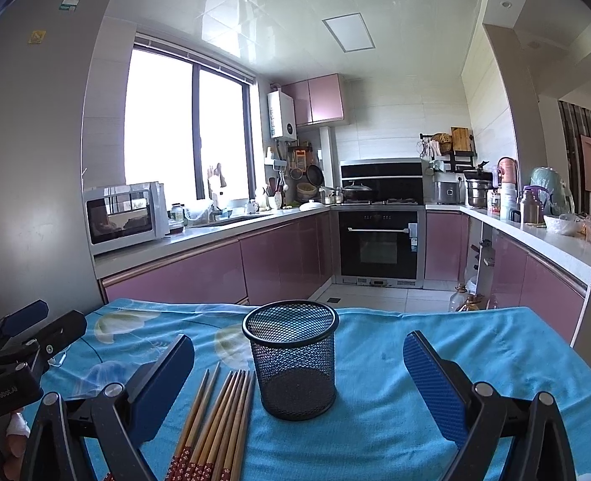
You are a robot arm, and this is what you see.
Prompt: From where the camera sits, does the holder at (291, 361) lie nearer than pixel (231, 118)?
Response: Yes.

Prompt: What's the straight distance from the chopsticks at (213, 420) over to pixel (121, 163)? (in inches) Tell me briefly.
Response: Taking depth into account, the chopsticks at (213, 420) and pixel (121, 163) are 57.6 inches apart.

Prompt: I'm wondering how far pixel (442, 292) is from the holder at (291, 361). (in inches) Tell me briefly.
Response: As the crow flies, the holder at (291, 361) to pixel (442, 292) is 91.2 inches.

